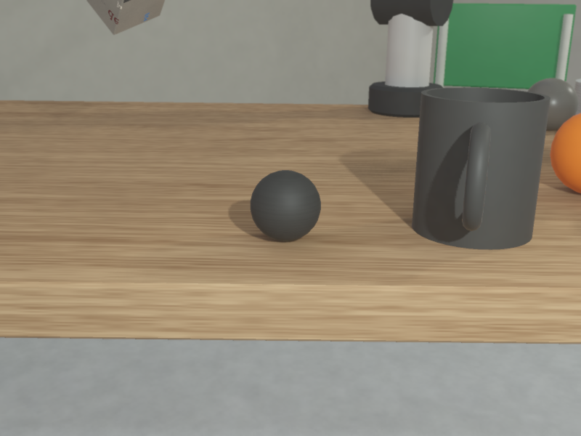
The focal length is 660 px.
[request] please estimate depth for the surface at (x=23, y=393)
Tell me briefly.
[reply] 1475 mm from the camera.
[request] Roughly how far is the mug @ (x=505, y=166) from the ball @ (x=285, y=206) in the actual scene? Answer in a sentence.
[reply] My estimate is 118 mm.
[request] So how far away from us is the mug @ (x=505, y=166) in this picture? Answer in a sentence.
[reply] The depth is 350 mm.
